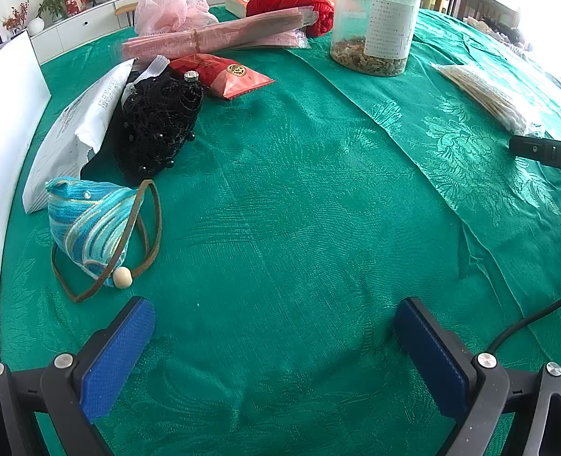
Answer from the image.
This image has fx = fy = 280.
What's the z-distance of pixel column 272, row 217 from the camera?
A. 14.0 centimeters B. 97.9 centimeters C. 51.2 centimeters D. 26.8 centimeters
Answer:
A
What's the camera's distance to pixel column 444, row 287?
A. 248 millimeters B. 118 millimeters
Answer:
B
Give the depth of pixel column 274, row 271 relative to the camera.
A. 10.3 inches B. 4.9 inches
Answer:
B
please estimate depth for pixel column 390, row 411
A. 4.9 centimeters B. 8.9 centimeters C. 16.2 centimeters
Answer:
B
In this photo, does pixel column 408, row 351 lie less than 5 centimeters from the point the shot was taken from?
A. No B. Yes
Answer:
A
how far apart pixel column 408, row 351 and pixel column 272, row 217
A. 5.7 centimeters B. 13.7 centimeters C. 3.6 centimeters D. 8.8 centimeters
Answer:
D
